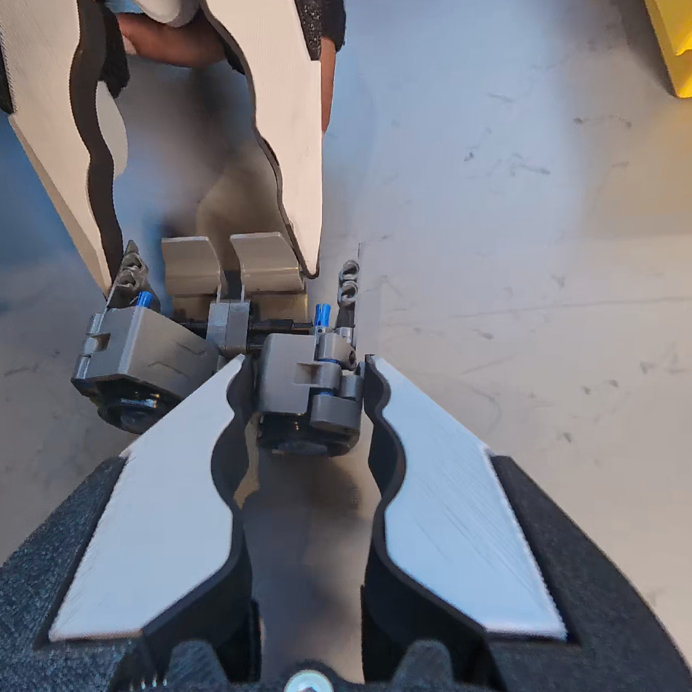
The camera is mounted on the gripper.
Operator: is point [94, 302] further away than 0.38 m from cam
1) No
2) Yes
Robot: 1) No
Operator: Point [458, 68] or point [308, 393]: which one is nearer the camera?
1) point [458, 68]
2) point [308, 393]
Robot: 2) point [308, 393]
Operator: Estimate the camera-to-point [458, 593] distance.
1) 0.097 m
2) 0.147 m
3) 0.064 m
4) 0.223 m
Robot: 3) 0.064 m
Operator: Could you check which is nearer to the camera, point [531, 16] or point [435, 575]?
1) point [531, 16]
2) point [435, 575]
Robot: 2) point [435, 575]
